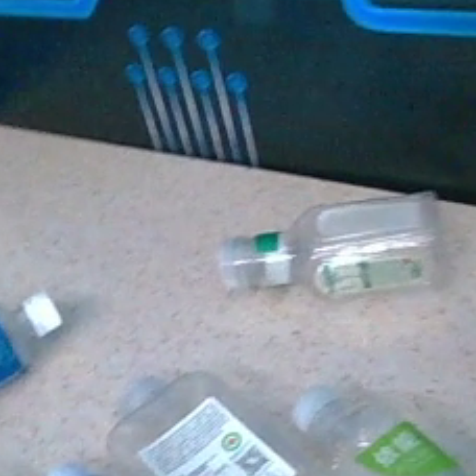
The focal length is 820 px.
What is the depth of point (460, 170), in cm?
64.2
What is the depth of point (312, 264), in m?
0.595
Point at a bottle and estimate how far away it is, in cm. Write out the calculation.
Location: (368, 247)
Edges: (222, 268), (437, 237)
Size in the image = sqrt((437 - 222)^2 + (268 - 237)^2) = 217 px
Physical size: about 15.6 cm
Distance from the camera = focal length * physical size / size in the image = 820 * 15.6 / 217 = 58.9 cm
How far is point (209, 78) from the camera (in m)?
0.707
